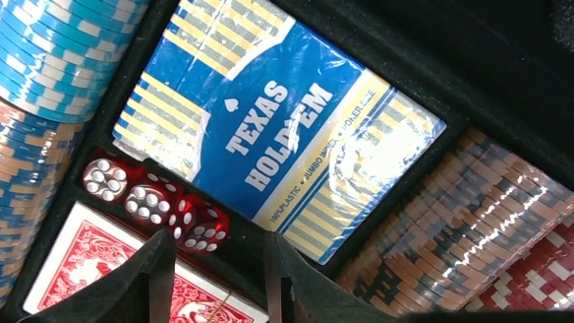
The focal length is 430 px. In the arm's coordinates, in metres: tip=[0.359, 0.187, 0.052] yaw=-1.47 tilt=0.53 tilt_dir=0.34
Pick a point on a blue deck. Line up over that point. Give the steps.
Blue deck: pixel (279, 110)
Spot straight below the gripper: (226, 226)
Offset right in the picture ≈ 0.019 m
Offset up in the picture ≈ 0.044 m
Picture right, in the arm's axes = (cos(yaw), sin(yaw)) = (cos(-1.47), sin(-1.47)) = (0.101, -0.995)
Picture up, in the arm's axes = (-sin(yaw), cos(yaw)) = (0.995, 0.101)
Move = offset right × picture right + offset up × picture up = 0.019 × (0.101, -0.995) + 0.044 × (0.995, 0.101) = (0.046, -0.014) m
New position = tip + move = (0.359, 0.187) + (0.046, -0.014) = (0.405, 0.173) m
Length of the move = √(0.046² + (-0.014)²) = 0.048 m
Lined up before moving (within 0.02 m)? 0.048 ≥ 0.02, so no
